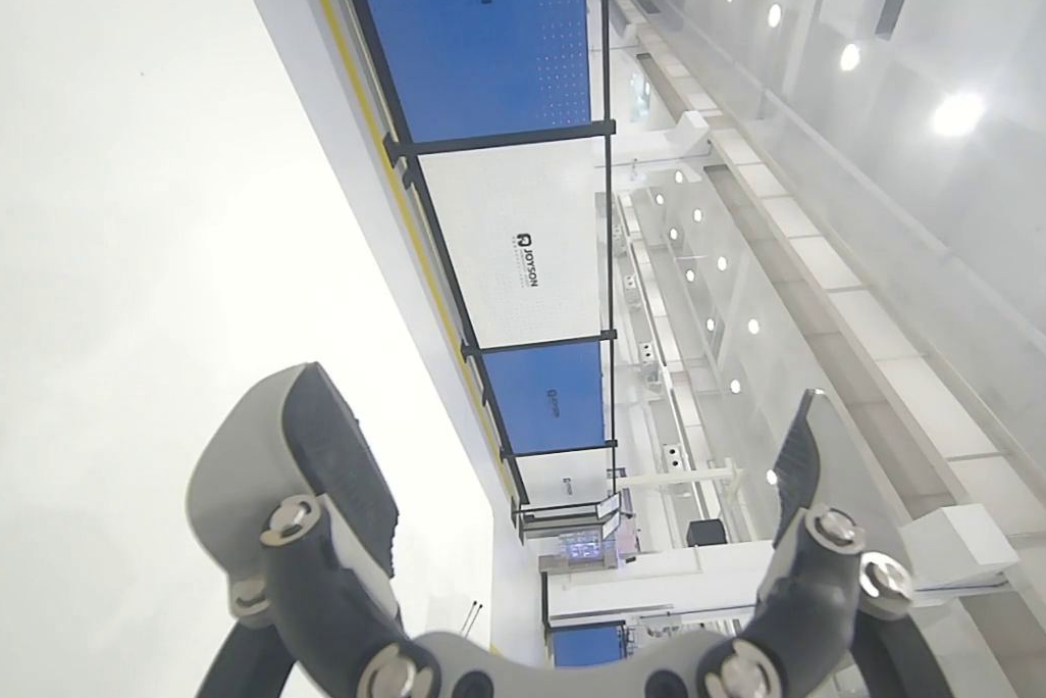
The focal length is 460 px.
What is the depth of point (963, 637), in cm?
299.3
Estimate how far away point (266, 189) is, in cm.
33.7
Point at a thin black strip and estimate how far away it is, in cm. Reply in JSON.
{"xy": [592, 130], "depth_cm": 208.8}
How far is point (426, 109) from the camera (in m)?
2.101
